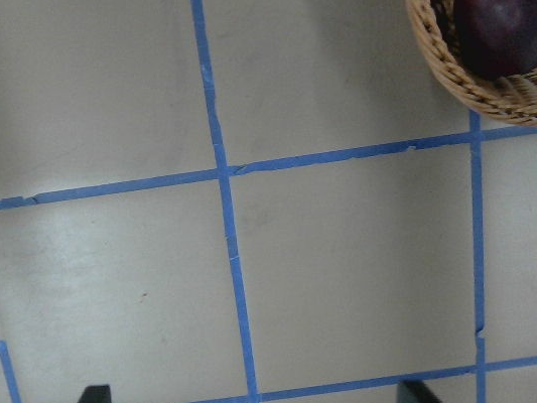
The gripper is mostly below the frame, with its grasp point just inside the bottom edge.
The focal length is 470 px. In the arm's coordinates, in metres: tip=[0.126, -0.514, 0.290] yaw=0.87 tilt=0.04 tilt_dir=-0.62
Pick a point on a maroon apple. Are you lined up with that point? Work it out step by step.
Maroon apple: pixel (495, 13)
Going straight down, the gripper lands at: (228, 240)
Offset right in the image ≈ 0.206 m
Offset up in the image ≈ 0.183 m
Image right, in the arm's axes = (cos(yaw), sin(yaw)) = (cos(0.87), sin(0.87)) = (0.645, 0.764)
Image up, in the arm's axes = (-sin(yaw), cos(yaw)) = (-0.764, 0.645)
Move = offset right × image right + offset up × image up = 0.206 × (0.645, 0.764) + 0.183 × (-0.764, 0.645) = (-0.007, 0.275) m
Goal = tip + move = (0.126, -0.514) + (-0.007, 0.275) = (0.119, -0.239) m
Distance to move = √((-0.007)² + 0.275²) = 0.275 m
Lined up (within 0.02 m)? 0.275 ≥ 0.02, so no
